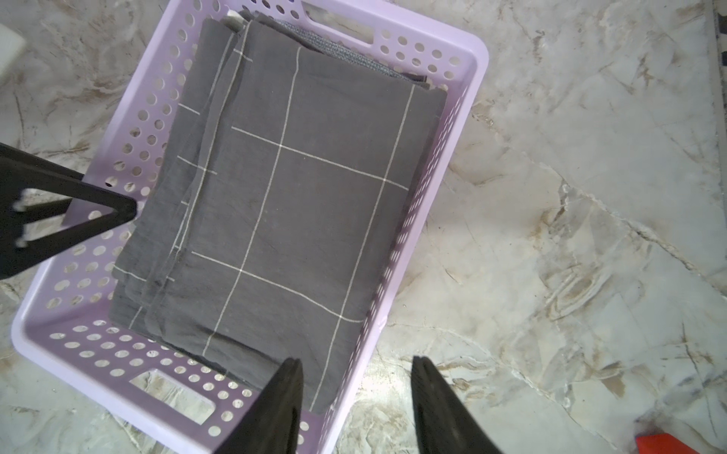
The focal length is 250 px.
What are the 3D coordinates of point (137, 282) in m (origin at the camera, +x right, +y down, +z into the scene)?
(-0.188, 0.044, 0.216)

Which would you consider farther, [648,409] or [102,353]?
[648,409]

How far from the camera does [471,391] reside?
0.24m

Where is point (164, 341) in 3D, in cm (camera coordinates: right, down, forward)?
(-16.4, 9.1, 21.6)

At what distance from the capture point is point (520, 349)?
0.796 feet

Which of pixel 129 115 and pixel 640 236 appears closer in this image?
pixel 129 115

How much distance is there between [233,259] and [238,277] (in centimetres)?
1.4

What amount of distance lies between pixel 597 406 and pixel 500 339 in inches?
3.89

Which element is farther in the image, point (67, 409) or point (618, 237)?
point (67, 409)

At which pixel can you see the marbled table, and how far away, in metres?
(570, 157), 0.253 metres

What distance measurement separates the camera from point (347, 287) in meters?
0.21

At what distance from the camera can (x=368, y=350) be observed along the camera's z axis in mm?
166

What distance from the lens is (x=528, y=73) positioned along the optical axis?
262 millimetres

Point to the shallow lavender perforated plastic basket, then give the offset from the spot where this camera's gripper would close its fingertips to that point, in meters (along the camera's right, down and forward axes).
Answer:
(90, 345), offset (-0.209, 0.036, 0.103)

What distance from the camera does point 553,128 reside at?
0.840 ft

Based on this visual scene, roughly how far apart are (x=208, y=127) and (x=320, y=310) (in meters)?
0.17

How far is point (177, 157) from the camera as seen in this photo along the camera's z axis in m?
0.22

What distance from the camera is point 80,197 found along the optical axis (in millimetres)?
171

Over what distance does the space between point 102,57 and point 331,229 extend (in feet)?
1.16
